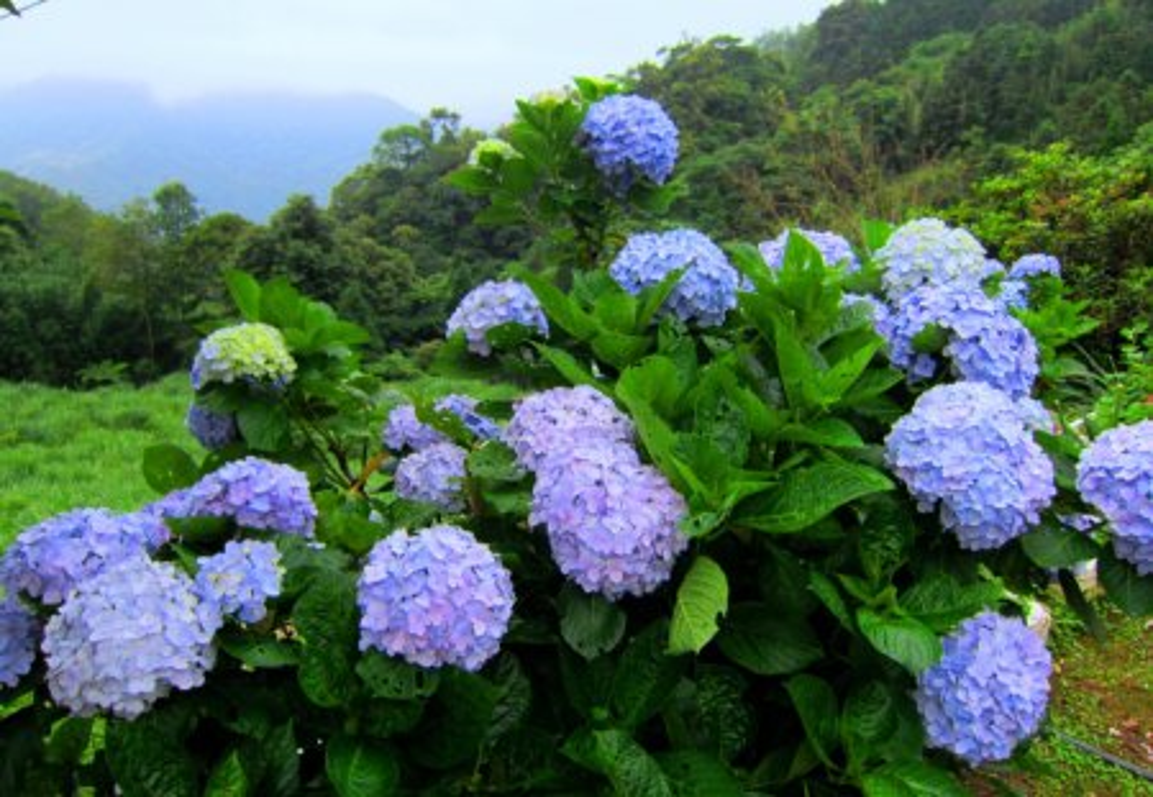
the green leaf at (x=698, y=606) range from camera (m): 1.60
